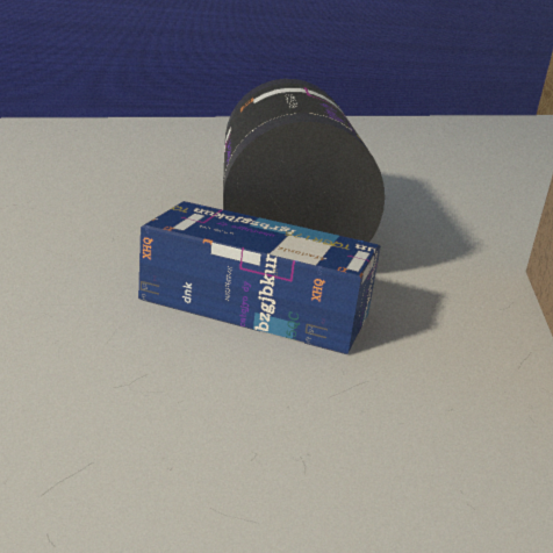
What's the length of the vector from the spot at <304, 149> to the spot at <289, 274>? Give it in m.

0.06

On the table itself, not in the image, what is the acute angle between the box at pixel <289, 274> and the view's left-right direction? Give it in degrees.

19

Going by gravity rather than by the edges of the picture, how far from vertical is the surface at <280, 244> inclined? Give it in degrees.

90

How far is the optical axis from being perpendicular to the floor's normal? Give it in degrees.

24

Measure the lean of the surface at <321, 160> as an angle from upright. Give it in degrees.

0

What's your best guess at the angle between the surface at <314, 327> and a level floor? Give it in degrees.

90

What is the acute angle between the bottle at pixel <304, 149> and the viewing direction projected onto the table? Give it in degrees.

6

